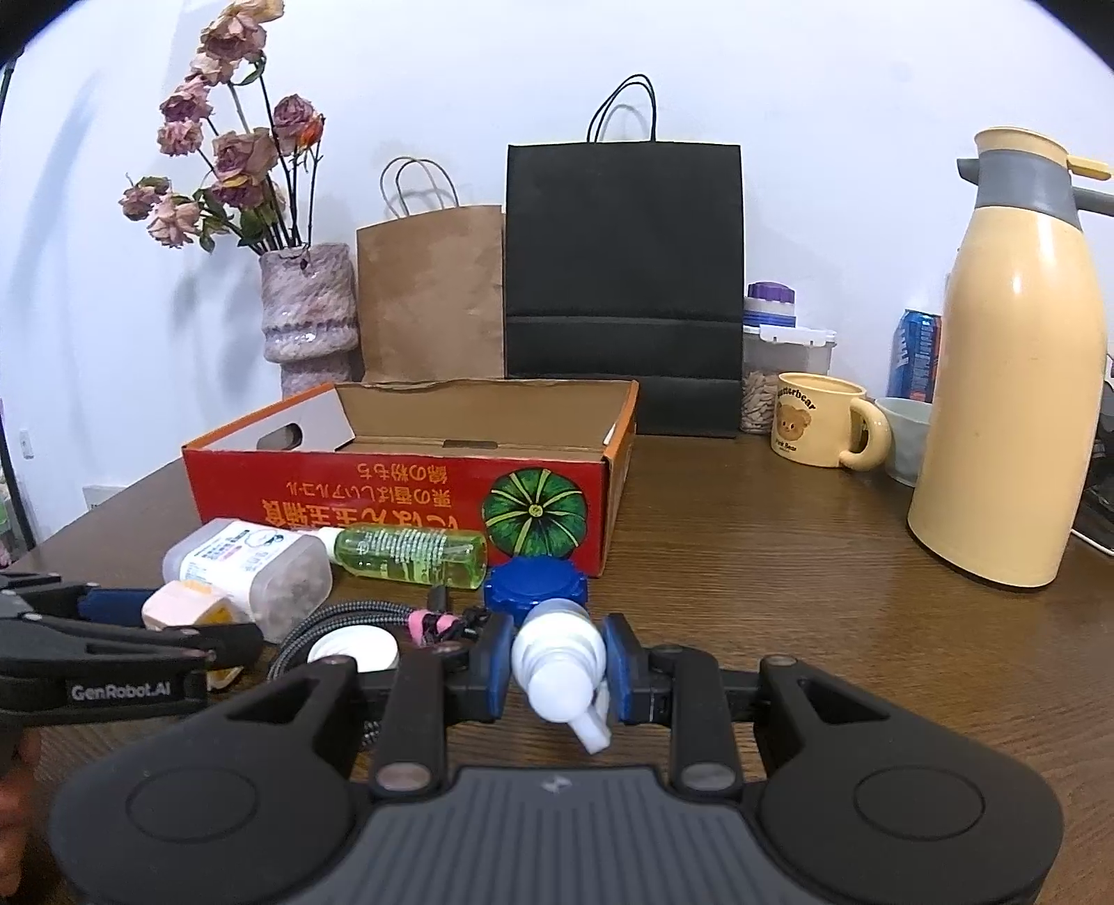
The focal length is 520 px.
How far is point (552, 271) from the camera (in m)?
0.511
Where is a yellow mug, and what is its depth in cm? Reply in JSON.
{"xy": [814, 416], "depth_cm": 44.6}
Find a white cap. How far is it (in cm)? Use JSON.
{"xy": [369, 645], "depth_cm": 21.4}
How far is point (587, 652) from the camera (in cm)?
11.7
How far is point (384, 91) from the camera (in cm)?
52.5
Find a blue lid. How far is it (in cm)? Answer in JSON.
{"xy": [516, 585], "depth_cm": 25.9}
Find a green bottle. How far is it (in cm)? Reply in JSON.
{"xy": [373, 551], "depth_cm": 28.0}
